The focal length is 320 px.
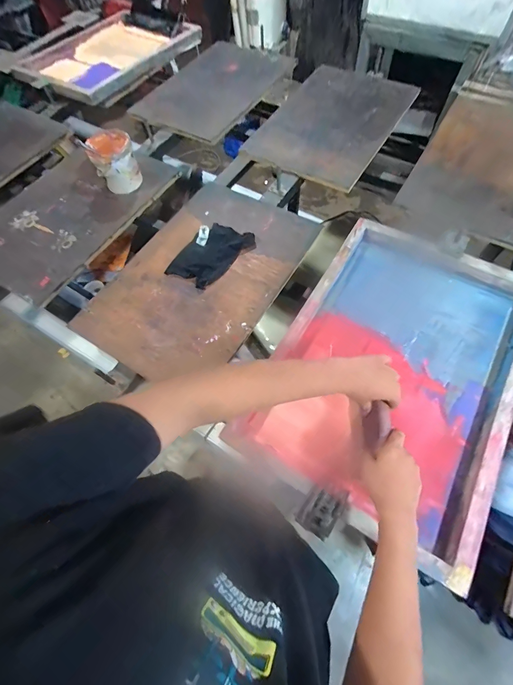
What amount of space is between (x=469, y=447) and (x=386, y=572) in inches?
13.79

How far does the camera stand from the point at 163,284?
80.8cm

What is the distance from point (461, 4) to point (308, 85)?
1.062 metres

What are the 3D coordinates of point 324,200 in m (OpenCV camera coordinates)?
(0.492, -1.026, 2.289)

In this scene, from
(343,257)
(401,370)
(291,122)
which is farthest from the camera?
(291,122)

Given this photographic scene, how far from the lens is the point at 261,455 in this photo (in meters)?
0.586

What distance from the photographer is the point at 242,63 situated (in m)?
1.297

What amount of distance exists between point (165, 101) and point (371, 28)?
1.402 m

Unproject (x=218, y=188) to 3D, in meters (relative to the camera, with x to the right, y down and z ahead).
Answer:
(-0.116, -0.470, 0.967)

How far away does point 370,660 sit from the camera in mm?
341

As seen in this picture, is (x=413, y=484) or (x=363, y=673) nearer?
(x=363, y=673)

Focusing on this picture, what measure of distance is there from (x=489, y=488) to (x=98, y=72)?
6.514ft

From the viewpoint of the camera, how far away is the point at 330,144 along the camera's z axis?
3.577ft

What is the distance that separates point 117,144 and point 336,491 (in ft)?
3.575

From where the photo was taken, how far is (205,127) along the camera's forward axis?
3.889 ft

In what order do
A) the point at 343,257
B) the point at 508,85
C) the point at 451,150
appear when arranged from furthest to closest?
1. the point at 508,85
2. the point at 451,150
3. the point at 343,257

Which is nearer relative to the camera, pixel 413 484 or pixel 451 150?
pixel 413 484

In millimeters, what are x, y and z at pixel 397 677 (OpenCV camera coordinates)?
(144, 341, 323)

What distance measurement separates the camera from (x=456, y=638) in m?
1.214

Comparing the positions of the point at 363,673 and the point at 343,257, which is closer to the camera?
the point at 363,673

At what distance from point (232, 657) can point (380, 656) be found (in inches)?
7.99

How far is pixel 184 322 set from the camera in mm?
759

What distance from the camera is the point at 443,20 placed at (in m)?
1.598
